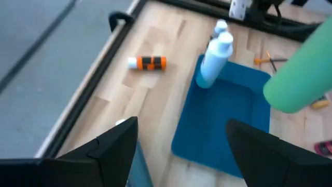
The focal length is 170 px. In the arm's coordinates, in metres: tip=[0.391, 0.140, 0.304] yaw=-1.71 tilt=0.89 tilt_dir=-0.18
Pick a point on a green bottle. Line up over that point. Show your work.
Green bottle: at (303, 73)
Spot straight below the gripper: (166, 173)
Error right in the image: about 0.106 m
Error up in the image: about 0.047 m
Image right, in the arm's axes = (cos(yaw), sin(yaw)) = (cos(-1.71), sin(-1.71)) = (-0.139, -0.990)
Image up, in the arm's axes = (-sin(yaw), cos(yaw)) = (0.990, -0.139)
Move = error right * image right + error up * image up = 0.106 * (-0.139, -0.990) + 0.047 * (0.990, -0.139) = (0.032, -0.111) m
New position = tip + move = (0.391, 0.140) + (0.032, -0.111) = (0.423, 0.029) m
Length of the move = sqrt(0.032^2 + (-0.111)^2) = 0.116 m
Lined up before the move (within 0.02 m)? 0.116 >= 0.02, so no
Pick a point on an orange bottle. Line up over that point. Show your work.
Orange bottle: at (147, 62)
Spot straight below the gripper: (166, 173)
Error right in the image: about -0.049 m
Error up in the image: about 0.256 m
Image right, in the arm's axes = (cos(yaw), sin(yaw)) = (cos(-1.71), sin(-1.71)) = (-0.139, -0.990)
Image up, in the arm's axes = (-sin(yaw), cos(yaw)) = (0.990, -0.139)
Move = error right * image right + error up * image up = -0.049 * (-0.139, -0.990) + 0.256 * (0.990, -0.139) = (0.260, 0.013) m
New position = tip + move = (0.391, 0.140) + (0.260, 0.013) = (0.651, 0.153) m
Length of the move = sqrt(0.260^2 + 0.013^2) = 0.260 m
Lined up before the move (within 0.02 m)? 0.260 >= 0.02, so no
